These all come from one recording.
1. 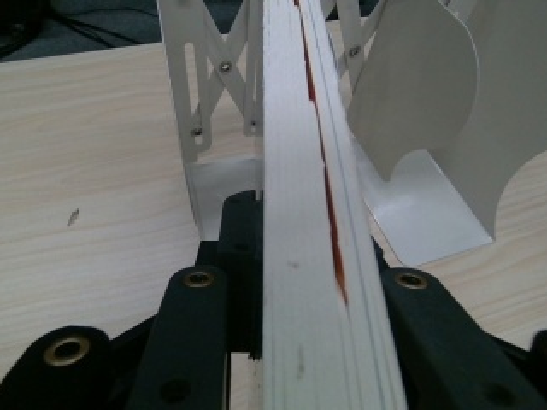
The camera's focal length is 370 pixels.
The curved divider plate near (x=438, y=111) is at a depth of 23.5 cm.
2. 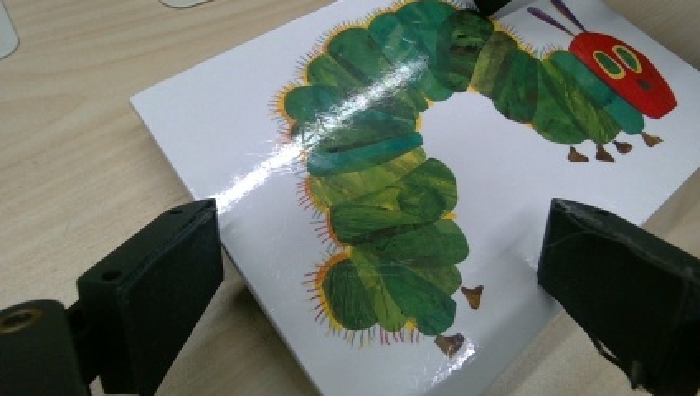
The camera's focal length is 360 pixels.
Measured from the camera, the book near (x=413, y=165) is 10.6 cm away.
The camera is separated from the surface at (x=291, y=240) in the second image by 9.3 cm.
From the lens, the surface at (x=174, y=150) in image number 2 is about 10.1 cm away.
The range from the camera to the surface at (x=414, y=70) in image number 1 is 24.7 cm.
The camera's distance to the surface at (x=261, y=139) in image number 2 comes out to 10.4 cm.
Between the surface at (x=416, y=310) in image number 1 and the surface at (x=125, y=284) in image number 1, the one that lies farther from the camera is the surface at (x=125, y=284) in image number 1.
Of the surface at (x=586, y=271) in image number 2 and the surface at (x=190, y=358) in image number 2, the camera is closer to the surface at (x=586, y=271) in image number 2.
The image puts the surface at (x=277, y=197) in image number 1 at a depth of 7.8 cm.
